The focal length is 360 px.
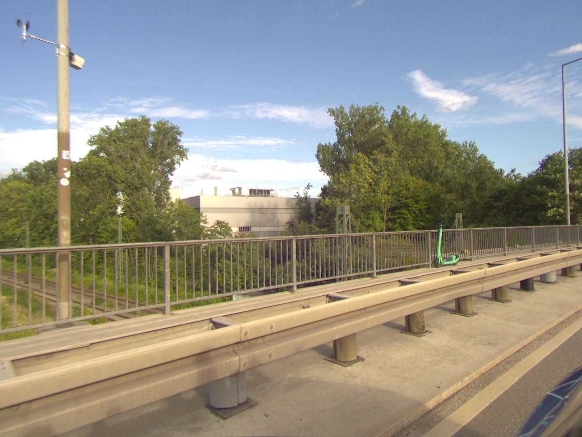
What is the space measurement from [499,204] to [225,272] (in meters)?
35.3

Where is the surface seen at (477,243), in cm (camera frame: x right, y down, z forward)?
(583, 74, 1171)

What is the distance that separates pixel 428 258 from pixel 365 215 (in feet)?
133

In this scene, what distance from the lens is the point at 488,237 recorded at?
1232 centimetres

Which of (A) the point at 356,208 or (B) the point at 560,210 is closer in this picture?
(B) the point at 560,210

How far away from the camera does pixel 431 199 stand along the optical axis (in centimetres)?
5526

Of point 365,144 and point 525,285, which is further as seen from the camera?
point 365,144

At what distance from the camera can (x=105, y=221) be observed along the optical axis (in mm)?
72913

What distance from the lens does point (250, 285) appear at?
47023mm

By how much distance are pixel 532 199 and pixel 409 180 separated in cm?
1465

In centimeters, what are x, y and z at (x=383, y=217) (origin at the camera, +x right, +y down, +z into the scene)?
(1398, -16, 5552)

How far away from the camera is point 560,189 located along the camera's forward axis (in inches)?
1426

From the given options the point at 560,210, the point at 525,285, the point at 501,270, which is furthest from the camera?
the point at 560,210

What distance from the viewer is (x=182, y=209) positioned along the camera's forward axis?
54490 millimetres

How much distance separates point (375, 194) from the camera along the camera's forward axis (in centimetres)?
5028

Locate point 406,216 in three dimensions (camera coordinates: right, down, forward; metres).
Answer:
(16.87, -0.29, 54.36)

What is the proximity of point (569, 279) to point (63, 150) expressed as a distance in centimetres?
981

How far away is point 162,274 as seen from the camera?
55.7 meters

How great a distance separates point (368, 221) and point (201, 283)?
2686 cm

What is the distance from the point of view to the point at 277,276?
133 feet

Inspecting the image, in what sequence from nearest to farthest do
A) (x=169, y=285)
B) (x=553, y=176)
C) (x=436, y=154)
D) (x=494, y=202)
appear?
1. (x=553, y=176)
2. (x=494, y=202)
3. (x=169, y=285)
4. (x=436, y=154)

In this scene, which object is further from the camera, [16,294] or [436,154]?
[436,154]

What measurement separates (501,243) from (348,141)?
66.0 m
